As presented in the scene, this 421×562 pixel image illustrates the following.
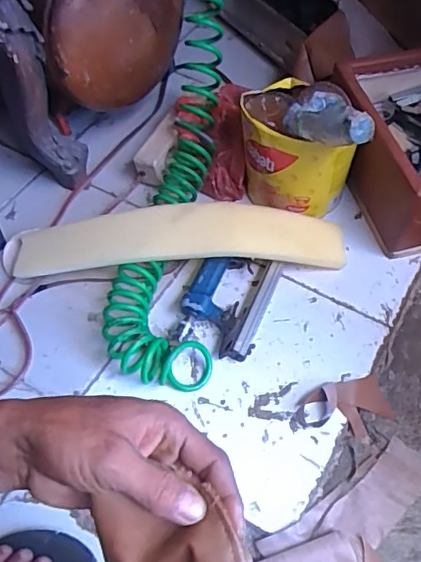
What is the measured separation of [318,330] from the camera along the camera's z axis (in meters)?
0.707

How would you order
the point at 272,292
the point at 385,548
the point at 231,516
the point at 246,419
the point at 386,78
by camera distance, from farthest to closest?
the point at 386,78 → the point at 272,292 → the point at 246,419 → the point at 385,548 → the point at 231,516

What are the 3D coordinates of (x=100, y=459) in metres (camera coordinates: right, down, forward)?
(-0.060, 0.099, 0.313)

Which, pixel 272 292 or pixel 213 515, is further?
pixel 272 292

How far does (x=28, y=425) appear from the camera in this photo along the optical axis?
1.100 feet

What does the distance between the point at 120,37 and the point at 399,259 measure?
48.5cm

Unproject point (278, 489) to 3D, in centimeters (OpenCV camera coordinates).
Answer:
(7.7, 23.1, 60.5)

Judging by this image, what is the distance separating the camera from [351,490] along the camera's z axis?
60.8 centimetres

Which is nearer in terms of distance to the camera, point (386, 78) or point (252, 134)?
point (252, 134)

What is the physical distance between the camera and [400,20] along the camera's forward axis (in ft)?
3.116

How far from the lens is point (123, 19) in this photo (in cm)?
70.7

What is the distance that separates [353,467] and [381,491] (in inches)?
1.54

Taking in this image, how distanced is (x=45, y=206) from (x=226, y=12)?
0.506 meters

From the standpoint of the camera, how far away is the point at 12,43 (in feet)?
2.084

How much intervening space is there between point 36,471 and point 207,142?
571 mm

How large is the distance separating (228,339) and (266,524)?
0.214m

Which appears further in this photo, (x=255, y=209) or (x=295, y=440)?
(x=255, y=209)

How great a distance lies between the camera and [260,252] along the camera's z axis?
694 millimetres

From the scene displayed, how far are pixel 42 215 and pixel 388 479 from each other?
603 millimetres

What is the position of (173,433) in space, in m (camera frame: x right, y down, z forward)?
(-0.022, 0.094, 0.344)

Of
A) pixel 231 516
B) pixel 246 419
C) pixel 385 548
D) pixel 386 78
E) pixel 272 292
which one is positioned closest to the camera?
pixel 231 516

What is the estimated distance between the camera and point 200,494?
1.091ft

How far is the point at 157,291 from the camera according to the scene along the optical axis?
29.30 inches
